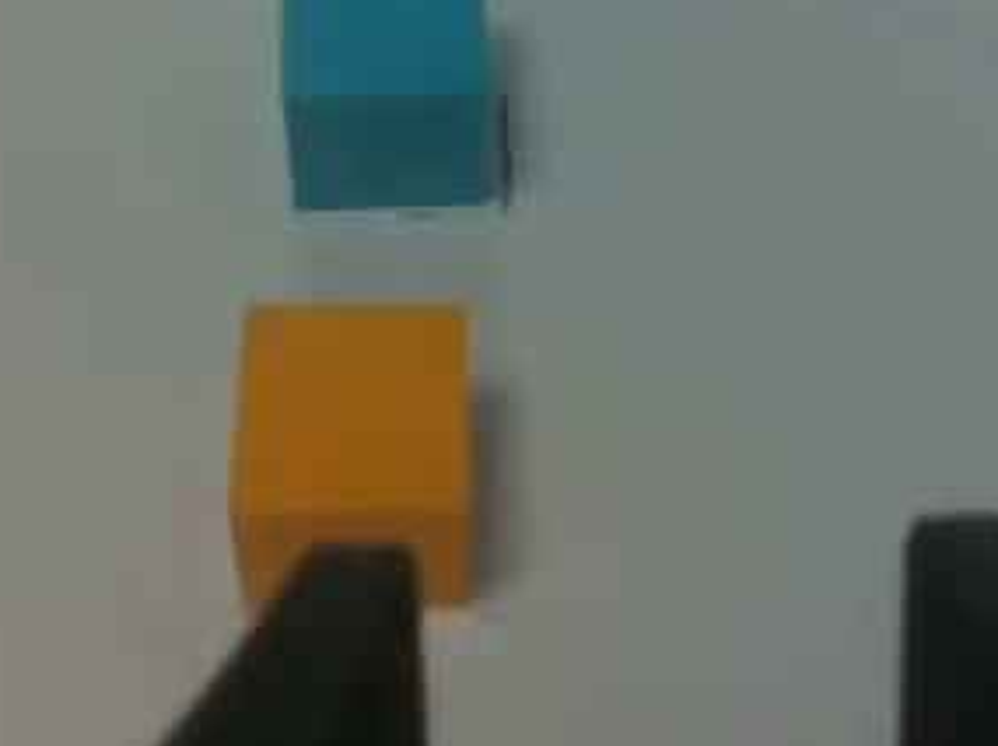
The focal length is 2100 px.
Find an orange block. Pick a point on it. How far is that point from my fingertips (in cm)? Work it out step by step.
Where the fingertips would meet: pixel (638, 649), depth ~ 12.0 cm
Orange block: pixel (348, 390), depth ~ 36.1 cm
Forward = object depth - fingertip depth = 36.1 - 12.0 = 24.1 cm
Right of the fingertips ~ -4.0 cm
Down from the fingertips ~ 1.8 cm
Total distance = sqrt(forward**2 + right**2 + down**2) = sqrt(24.1**2 + (-4.0)**2 + 1.8**2) = 24.5 cm
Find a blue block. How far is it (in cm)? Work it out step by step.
Location: (390, 50)
Opposite edges: (286, 77), (492, 69)
Size in pixels = sqrt((492 - 286)**2 + (77 - 69)**2) = 206 px
Physical size ~ 3.9 cm
Distance = focal length * physical size / size in pixels = 2100 * 3.9 / 206 = 39.8 cm
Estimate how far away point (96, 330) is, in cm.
41.0
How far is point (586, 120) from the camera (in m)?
0.448
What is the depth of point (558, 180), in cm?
43.7
